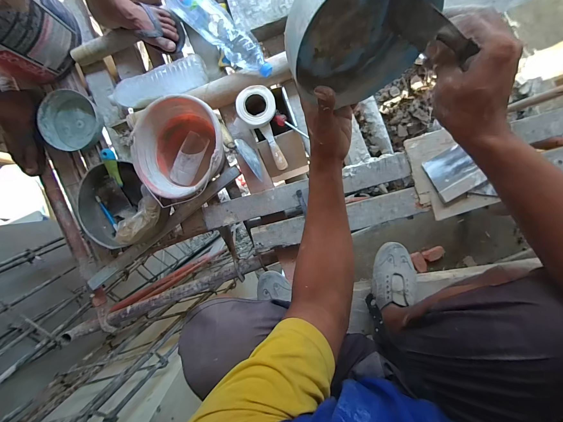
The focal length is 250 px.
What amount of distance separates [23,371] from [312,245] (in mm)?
1198

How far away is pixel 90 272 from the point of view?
2.816 ft

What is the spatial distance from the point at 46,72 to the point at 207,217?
65.6 centimetres

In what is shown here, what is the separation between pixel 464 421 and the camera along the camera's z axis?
345mm

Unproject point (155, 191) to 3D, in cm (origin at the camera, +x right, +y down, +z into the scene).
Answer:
(-32.4, -4.9, 65.2)

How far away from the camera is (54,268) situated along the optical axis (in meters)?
1.171

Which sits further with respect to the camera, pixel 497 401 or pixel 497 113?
pixel 497 401

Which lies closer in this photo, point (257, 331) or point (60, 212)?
point (257, 331)

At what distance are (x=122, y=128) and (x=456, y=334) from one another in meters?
0.966

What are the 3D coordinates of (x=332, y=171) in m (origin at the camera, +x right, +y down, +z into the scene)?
(0.074, -0.057, 0.366)

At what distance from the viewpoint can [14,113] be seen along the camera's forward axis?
0.767m

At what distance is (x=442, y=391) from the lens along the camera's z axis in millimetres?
359

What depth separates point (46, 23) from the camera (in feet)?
2.225

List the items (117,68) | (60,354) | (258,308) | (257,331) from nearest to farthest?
(257,331) → (258,308) → (117,68) → (60,354)

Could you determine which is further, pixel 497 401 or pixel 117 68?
pixel 117 68

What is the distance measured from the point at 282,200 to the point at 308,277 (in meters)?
0.355

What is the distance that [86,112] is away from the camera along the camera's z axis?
806 millimetres

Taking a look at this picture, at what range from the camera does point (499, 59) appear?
226mm

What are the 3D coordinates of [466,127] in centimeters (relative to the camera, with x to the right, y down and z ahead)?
(18.7, -8.4, 25.7)

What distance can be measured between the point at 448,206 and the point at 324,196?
0.470m

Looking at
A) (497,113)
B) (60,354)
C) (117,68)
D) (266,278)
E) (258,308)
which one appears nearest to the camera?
(497,113)

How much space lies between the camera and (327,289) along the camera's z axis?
1.165ft

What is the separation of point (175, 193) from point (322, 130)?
46.4cm
